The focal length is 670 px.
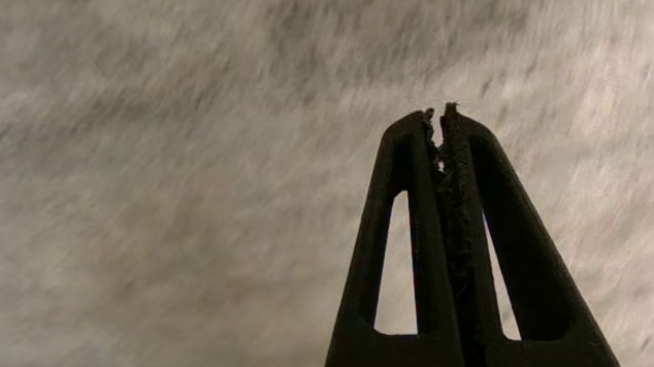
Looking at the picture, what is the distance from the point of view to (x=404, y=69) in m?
0.235

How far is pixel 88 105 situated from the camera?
0.233 meters

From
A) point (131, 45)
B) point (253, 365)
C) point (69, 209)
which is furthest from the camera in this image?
point (253, 365)

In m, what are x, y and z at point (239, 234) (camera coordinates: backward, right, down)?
(-0.297, -0.038, 0.022)

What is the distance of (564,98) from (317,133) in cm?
9.8

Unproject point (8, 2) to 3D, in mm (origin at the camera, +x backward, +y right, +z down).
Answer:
(-200, -93, -53)

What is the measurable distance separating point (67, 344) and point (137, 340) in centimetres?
3.4

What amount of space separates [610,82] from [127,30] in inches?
6.97

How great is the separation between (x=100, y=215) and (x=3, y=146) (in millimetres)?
49

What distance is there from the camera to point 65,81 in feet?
0.736

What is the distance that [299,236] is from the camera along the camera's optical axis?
30.2 cm

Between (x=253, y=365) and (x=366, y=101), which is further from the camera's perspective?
(x=253, y=365)

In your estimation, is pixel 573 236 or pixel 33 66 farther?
pixel 573 236

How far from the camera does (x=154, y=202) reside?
0.274m

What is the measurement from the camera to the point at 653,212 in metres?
0.320

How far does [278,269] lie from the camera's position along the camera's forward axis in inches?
12.59

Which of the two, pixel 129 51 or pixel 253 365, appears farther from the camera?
pixel 253 365

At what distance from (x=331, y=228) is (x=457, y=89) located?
0.091 m

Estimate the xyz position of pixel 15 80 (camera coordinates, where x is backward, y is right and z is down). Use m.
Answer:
(-0.222, -0.101, -0.034)

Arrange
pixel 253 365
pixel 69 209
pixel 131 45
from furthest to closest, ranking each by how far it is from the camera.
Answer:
pixel 253 365 > pixel 69 209 > pixel 131 45

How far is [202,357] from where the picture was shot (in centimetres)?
37.5

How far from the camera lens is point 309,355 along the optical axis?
38.7 centimetres

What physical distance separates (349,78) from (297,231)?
0.089 meters
